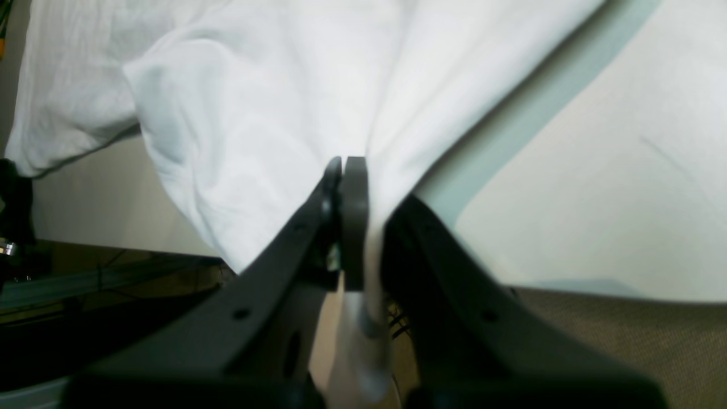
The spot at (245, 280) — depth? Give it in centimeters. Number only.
6.7

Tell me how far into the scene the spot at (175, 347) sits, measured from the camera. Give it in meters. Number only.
0.051

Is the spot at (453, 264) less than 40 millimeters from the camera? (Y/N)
N

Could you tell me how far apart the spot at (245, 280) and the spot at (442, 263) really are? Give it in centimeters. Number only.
4.4

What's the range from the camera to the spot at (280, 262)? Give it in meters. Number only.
0.072

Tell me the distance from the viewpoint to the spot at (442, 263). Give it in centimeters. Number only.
7.2

